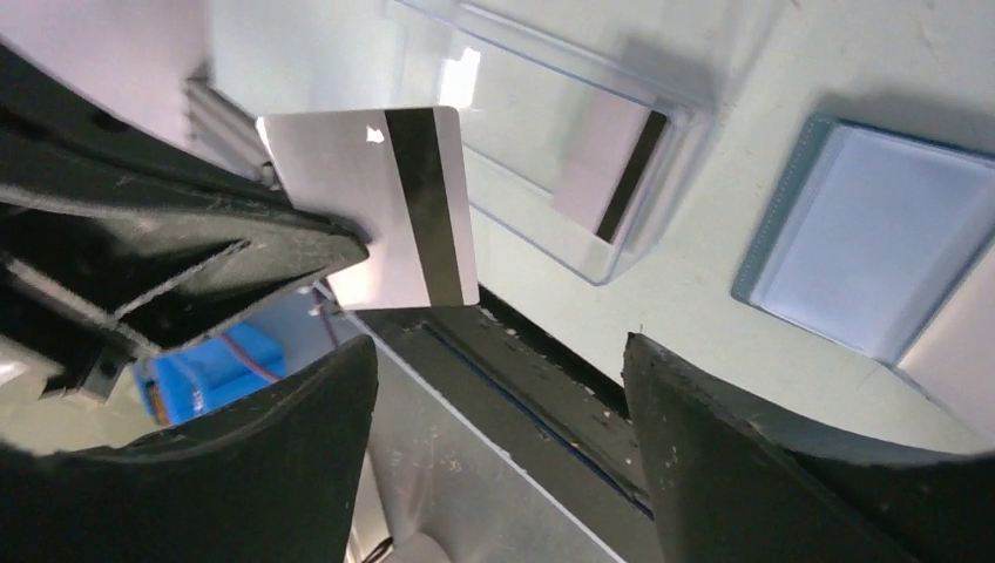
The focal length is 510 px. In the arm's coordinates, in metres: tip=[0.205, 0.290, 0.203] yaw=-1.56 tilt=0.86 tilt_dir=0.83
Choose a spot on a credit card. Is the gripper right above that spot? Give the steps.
Credit card: pixel (367, 163)
Where the gripper would land: (715, 231)
Gap right in the image ~ -0.039 m
Gap up in the image ~ 0.049 m
Image right, in the arm's axes = (cos(yaw), sin(yaw)) = (cos(-1.56), sin(-1.56)) = (0.011, -1.000)
Image up, in the arm's axes = (-sin(yaw), cos(yaw)) = (1.000, 0.011)
Move = gap right * image right + gap up * image up = -0.039 * (0.011, -1.000) + 0.049 * (1.000, 0.011) = (0.049, 0.040) m
New position = tip + move = (0.205, 0.290) + (0.049, 0.040) = (0.254, 0.330) m
Distance to move = sqrt(0.049**2 + 0.040**2) = 0.063 m
Lined up (within 0.02 m)? 0.063 >= 0.02, so no
